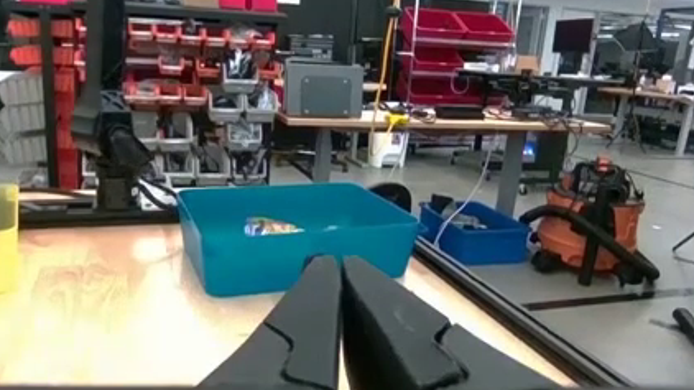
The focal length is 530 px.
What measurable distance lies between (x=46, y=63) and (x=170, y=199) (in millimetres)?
1963

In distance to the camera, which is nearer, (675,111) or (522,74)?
(522,74)

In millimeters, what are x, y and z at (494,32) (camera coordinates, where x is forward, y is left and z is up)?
(3791, -1005, 1130)

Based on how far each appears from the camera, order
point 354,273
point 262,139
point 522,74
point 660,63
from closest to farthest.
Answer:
1. point 354,273
2. point 262,139
3. point 522,74
4. point 660,63

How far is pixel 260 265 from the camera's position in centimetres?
54.4

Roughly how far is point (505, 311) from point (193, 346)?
302 millimetres

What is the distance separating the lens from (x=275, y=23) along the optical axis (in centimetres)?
225.1

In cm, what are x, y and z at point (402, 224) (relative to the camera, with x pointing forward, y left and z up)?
(60.3, -5.9, -3.3)

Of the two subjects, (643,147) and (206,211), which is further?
(643,147)

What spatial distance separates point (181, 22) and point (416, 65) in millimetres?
1750

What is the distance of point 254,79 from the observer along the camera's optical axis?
2.217 m

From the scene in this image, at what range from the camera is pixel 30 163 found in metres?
2.689

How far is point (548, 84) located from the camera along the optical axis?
12.283ft

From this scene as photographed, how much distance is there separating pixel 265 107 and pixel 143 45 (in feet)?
1.867

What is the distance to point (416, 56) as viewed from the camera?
354.8 centimetres

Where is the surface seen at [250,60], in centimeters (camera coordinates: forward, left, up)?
(220.5, 41.0, 57.0)

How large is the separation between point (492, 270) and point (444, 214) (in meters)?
0.394

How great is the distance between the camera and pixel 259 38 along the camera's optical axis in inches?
87.22

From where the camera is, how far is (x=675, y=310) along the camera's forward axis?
2.410 metres

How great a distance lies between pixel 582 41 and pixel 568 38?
0.414 feet

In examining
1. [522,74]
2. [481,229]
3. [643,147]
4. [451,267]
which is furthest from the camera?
[643,147]

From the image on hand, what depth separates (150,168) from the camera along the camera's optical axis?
0.744 meters

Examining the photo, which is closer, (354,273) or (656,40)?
(354,273)
